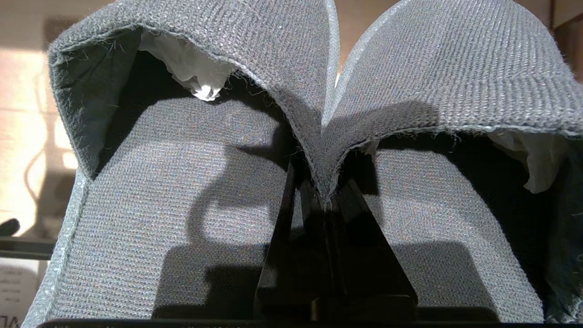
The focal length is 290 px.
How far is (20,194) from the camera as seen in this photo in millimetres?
569

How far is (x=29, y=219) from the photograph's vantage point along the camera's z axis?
0.568 metres

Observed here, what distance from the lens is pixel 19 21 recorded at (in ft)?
1.869

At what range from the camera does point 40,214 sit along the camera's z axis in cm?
56.9

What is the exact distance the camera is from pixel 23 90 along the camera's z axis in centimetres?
56.9

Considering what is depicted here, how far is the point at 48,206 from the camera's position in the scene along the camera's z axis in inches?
22.39

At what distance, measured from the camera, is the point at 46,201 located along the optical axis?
569 mm

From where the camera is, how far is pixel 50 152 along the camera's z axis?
0.569 meters

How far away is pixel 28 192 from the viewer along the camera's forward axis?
56.9 cm
